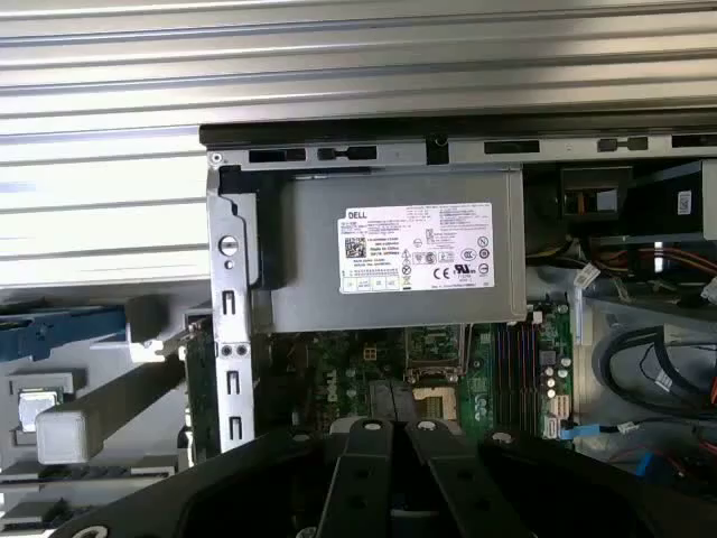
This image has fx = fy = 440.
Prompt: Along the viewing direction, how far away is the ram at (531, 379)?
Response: 0.365 m.

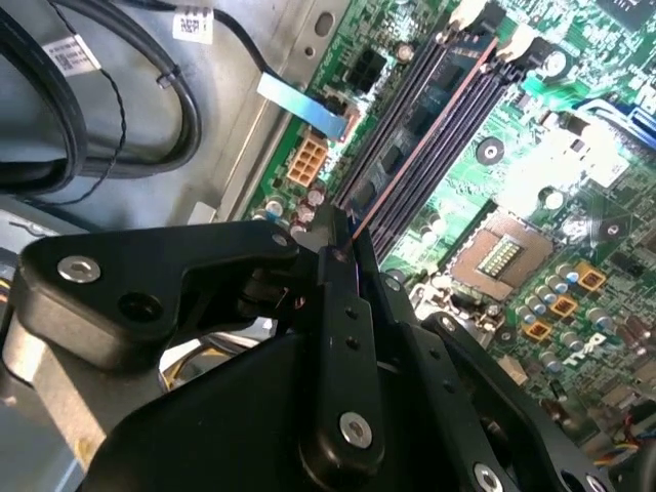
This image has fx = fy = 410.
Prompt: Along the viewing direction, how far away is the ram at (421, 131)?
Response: 0.163 m.

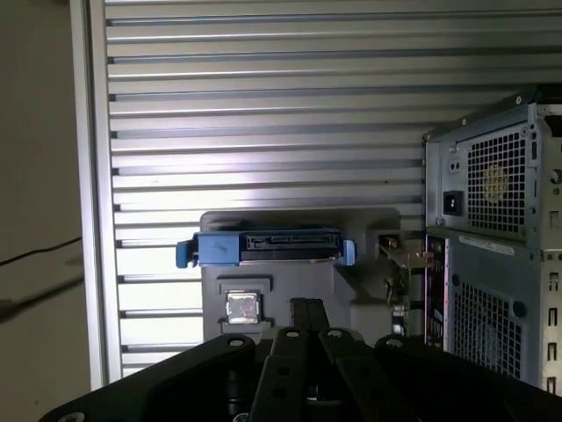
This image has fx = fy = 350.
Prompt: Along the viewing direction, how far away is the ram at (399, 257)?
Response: 0.284 m.

